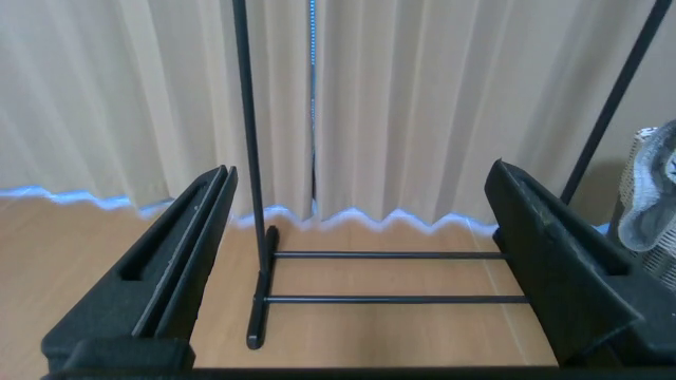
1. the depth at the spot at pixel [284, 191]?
Roughly 115cm from the viewpoint.
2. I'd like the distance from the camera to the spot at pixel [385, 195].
I'd estimate 110cm.
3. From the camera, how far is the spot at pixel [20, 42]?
Around 91cm.
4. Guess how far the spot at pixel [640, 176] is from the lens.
Roughly 62cm from the viewpoint.
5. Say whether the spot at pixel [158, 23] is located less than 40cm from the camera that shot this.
No
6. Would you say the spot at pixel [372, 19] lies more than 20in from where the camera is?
Yes
